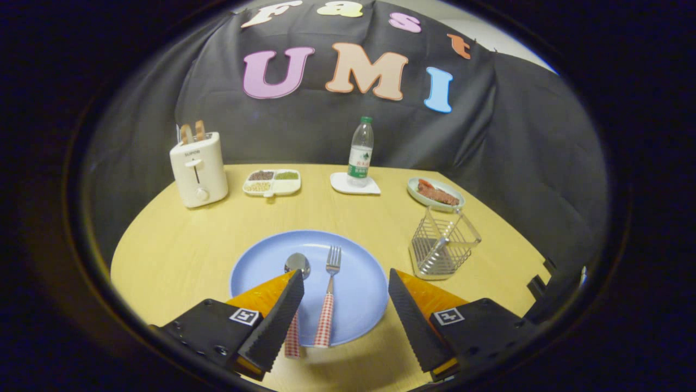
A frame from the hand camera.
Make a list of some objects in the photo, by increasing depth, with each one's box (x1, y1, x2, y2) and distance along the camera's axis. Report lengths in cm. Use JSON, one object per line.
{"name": "fork with checkered handle", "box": [314, 246, 341, 348], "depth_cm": 15.1}
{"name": "blue plate", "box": [231, 230, 388, 347], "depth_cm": 20.8}
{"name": "white divided dish", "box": [242, 169, 301, 197], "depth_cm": 42.8}
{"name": "plastic water bottle", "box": [347, 117, 374, 187], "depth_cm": 46.2}
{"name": "cooked meat", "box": [418, 183, 459, 206], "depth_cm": 49.2}
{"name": "white divided dish", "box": [330, 172, 381, 194], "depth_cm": 54.3}
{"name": "colorful letter", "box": [424, 67, 453, 113], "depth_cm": 67.3}

